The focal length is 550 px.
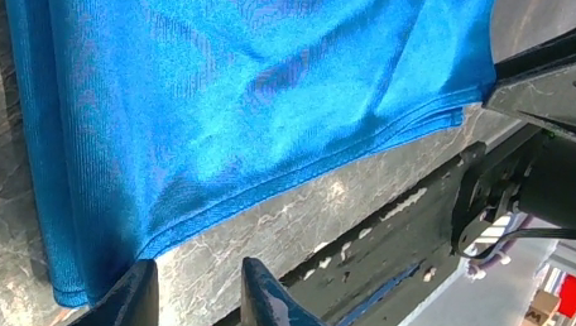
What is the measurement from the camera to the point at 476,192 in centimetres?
38.1

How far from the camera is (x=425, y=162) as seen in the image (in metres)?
0.318

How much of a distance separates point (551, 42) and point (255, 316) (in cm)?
23.4

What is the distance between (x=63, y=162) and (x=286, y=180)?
0.096m

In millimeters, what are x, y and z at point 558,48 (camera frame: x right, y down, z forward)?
(122, -52, 276)

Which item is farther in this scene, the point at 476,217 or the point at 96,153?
the point at 476,217

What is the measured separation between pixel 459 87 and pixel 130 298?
0.710 feet

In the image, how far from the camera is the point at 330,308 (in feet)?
0.977

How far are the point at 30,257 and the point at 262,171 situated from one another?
8.7 cm

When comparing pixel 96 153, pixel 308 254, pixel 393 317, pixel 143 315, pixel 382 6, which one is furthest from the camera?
pixel 393 317

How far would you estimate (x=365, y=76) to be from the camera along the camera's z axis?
0.225 metres

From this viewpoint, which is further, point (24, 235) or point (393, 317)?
point (393, 317)

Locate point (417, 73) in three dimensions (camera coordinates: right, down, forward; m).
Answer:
(0.055, -0.038, 0.254)

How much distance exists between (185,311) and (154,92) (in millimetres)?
91

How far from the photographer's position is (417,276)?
377 mm

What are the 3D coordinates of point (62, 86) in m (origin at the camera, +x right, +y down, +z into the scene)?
(-0.051, -0.017, 0.118)

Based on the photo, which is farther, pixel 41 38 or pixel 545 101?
pixel 545 101

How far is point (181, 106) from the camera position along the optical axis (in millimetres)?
155

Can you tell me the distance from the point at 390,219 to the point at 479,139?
10.1 cm

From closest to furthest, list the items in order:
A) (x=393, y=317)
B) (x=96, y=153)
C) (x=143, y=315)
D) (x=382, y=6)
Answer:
1. (x=143, y=315)
2. (x=96, y=153)
3. (x=382, y=6)
4. (x=393, y=317)

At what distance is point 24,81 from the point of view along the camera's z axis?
115 millimetres

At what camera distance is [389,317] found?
1.211 feet

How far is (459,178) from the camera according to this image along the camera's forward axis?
0.372m
